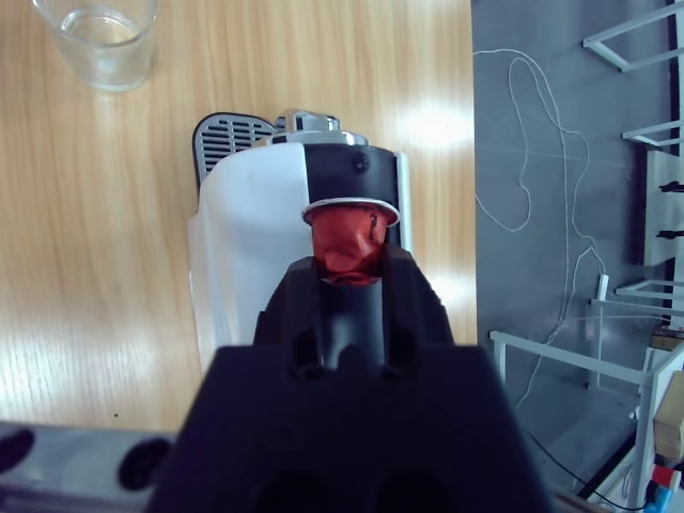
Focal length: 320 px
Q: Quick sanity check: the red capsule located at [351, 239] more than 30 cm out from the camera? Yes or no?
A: No.
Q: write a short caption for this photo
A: a gripper holding a red capsule over a coffee machine.
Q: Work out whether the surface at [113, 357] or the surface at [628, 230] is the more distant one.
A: The surface at [628, 230].
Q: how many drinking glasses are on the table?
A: just one
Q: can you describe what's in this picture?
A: a dark gripper holds a red coffee capsule above a white and black coffee machine on a wooden table, with a clear glass nearby and a grey floor with white cables off to the right.
